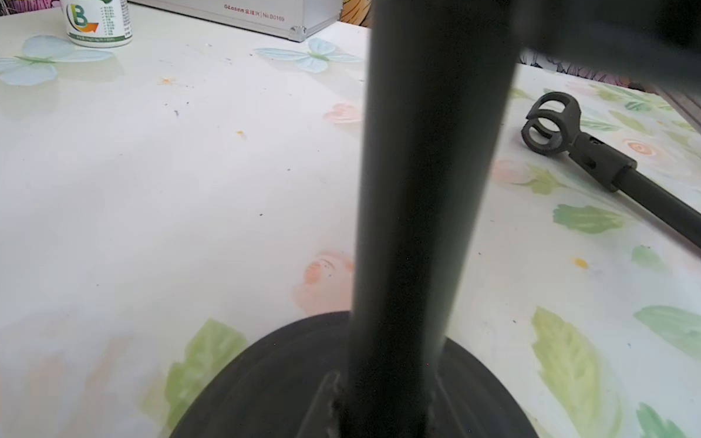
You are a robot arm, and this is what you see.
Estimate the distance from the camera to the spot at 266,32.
around 45.6 cm
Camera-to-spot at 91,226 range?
around 20.0 cm
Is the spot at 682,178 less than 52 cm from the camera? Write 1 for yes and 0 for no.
1
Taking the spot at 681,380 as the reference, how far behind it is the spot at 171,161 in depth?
around 8.5 cm
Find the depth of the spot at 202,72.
around 35.4 cm
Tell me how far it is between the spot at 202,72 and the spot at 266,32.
around 13.5 cm
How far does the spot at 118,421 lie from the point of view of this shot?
around 13.6 cm
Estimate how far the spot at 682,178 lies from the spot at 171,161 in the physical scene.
around 38.4 cm
